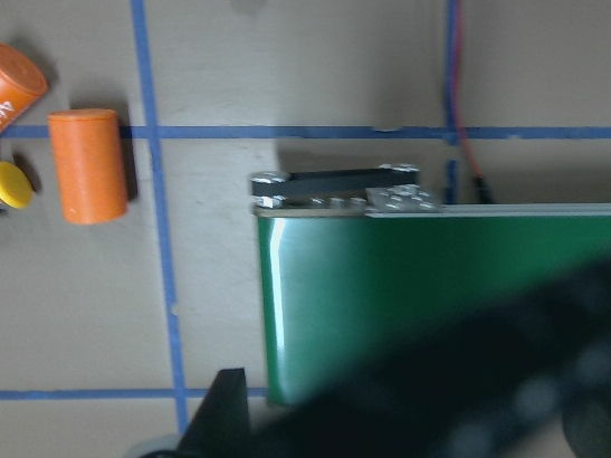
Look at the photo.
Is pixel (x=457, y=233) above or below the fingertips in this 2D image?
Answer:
above
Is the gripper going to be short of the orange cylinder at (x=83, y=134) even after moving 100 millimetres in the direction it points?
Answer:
yes
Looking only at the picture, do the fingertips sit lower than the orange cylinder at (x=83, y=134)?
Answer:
yes
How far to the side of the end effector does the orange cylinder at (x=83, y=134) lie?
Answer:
8.5 inches left
